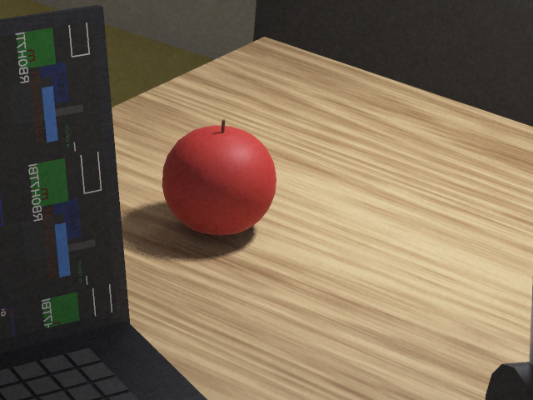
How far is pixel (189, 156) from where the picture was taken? about 4.4 feet
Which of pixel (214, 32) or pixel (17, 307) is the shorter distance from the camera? pixel (17, 307)
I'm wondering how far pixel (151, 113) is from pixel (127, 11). about 7.5 feet
